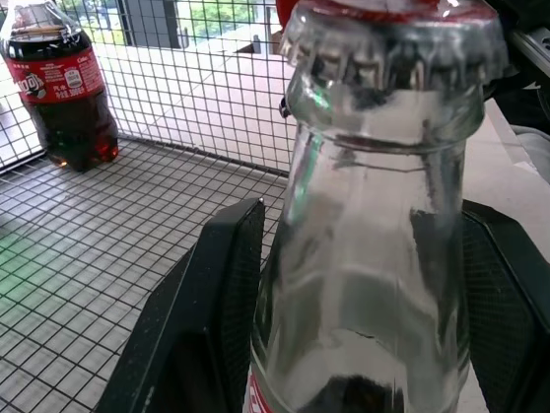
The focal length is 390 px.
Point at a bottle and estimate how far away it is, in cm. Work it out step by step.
Location: (46, 51)
Opposite edges: (15, 81), (91, 48)
Apparent size = sqrt((91 - 15)^2 + (81 - 48)^2) = 83 px
True size ≈ 6.0 cm
Depth = focal length * true size / apparent size = 390 * 6.0 / 83 = 28.2 cm
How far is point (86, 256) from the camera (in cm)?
25.9
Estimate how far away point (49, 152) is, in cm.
33.6
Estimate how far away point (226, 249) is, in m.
0.074
